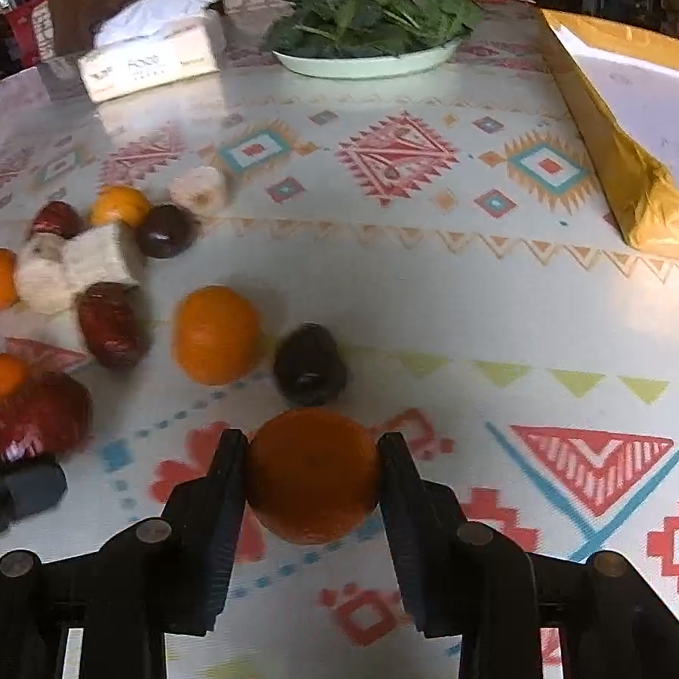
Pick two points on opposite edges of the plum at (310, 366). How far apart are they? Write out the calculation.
Physical span ≈ 2.4 cm
Opposite edges: (275, 383), (340, 352)
Span in pixels = sqrt((340 - 275)^2 + (383 - 352)^2) = 72 px
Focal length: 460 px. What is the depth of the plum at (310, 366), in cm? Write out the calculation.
Distance = focal length * physical span / span in pixels = 460 * 2.4 / 72 = 15.3 cm
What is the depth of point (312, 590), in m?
0.123
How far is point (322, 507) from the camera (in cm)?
10.1
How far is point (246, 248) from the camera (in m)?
0.224
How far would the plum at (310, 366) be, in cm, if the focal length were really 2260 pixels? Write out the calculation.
Distance = focal length * physical span / span in pixels = 2260 * 2.4 / 72 = 75.3 cm
